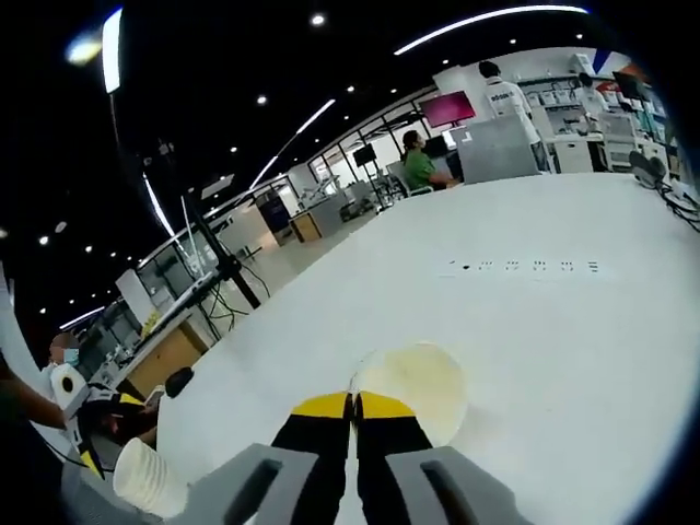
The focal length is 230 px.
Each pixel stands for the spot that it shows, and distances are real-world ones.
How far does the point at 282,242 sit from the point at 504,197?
5.403 m

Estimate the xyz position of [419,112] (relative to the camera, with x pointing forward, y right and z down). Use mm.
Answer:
(4108, 1571, -3910)

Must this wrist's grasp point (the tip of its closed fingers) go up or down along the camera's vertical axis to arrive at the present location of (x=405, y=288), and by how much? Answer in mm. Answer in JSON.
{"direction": "up", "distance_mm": 44}

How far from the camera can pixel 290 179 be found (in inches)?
207.41

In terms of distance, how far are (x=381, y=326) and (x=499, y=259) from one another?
20.6cm

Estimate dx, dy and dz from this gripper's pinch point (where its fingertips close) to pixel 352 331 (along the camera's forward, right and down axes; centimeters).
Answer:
(19.3, -1.0, 1.7)

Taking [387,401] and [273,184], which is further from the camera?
[273,184]

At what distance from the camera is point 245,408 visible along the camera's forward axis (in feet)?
0.856

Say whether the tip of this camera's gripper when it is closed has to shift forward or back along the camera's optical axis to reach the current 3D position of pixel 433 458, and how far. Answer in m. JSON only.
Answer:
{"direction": "back", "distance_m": 0.078}

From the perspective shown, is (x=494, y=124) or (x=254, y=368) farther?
(x=494, y=124)

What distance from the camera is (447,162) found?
10.768ft

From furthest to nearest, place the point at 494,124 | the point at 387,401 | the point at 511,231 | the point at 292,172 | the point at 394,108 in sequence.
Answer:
the point at 292,172
the point at 394,108
the point at 494,124
the point at 511,231
the point at 387,401

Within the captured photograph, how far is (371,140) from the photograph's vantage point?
16.093ft

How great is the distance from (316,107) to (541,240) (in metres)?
4.733

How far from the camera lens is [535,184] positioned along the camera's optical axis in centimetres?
48.1

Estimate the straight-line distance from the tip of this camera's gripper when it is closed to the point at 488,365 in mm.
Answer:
124

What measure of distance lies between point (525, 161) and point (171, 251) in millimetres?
6862

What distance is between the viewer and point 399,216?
0.782 m

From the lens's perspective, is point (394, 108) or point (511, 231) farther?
point (394, 108)

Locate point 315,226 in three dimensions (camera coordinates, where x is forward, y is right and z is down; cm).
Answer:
(492.4, -79.0, -118.4)

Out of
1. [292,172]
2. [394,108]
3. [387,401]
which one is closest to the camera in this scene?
[387,401]

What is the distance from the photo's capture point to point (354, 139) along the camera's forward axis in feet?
16.372

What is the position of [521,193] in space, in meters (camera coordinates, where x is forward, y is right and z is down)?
(0.476, 0.470, -0.244)

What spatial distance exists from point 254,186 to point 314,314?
6.130 metres

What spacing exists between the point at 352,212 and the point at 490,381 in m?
5.271

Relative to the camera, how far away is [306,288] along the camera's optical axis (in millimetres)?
566

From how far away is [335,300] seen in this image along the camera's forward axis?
43.4 cm
